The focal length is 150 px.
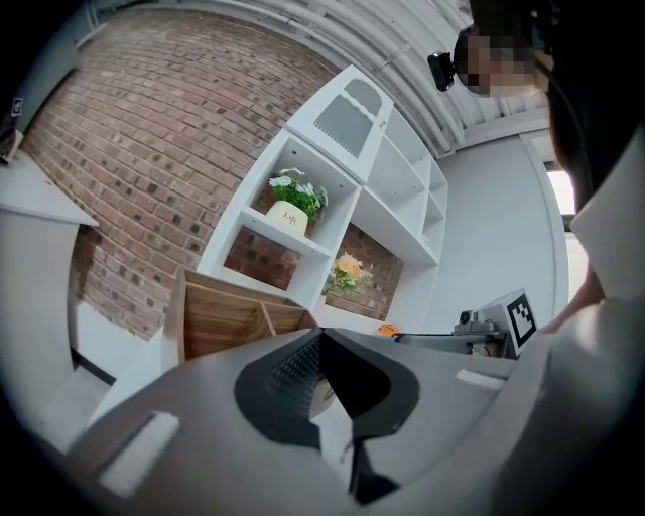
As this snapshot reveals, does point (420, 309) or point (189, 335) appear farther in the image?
point (420, 309)

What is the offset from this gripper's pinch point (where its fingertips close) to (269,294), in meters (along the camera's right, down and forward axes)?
(-0.100, 0.018, 0.142)

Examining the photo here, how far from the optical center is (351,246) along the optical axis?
0.851 m

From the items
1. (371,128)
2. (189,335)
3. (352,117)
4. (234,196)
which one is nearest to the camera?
(189,335)

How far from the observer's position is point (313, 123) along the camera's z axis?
37.1cm

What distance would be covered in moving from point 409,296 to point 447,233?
2.215 ft

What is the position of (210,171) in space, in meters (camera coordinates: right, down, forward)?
(-0.466, -0.341, 0.503)

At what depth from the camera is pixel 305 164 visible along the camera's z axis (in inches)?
17.34

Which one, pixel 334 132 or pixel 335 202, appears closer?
pixel 334 132

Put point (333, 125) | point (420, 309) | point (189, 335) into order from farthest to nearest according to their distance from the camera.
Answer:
1. point (420, 309)
2. point (333, 125)
3. point (189, 335)

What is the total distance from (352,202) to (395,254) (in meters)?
0.621

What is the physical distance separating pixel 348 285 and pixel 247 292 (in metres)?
0.348

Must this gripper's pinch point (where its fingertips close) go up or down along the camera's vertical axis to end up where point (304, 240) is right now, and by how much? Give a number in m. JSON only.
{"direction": "up", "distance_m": 0.087}

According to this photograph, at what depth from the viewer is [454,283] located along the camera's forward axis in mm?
848

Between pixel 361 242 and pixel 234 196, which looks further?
pixel 361 242

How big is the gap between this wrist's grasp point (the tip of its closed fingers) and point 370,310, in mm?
959

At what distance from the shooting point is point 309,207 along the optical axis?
0.439 m

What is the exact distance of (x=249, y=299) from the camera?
174mm

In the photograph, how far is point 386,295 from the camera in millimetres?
1027

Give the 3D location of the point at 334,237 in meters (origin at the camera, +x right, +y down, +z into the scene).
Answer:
(0.035, -0.048, 0.446)

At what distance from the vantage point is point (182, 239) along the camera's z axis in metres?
0.470

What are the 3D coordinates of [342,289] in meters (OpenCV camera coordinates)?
(0.068, 0.124, 0.509)

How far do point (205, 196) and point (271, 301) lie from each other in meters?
0.556

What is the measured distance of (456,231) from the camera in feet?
3.207

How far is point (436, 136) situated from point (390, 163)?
105.6 cm

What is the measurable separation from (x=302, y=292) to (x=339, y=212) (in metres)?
0.284

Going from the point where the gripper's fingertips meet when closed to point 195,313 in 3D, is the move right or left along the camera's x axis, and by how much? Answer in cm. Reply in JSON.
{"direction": "left", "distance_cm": 14.0}
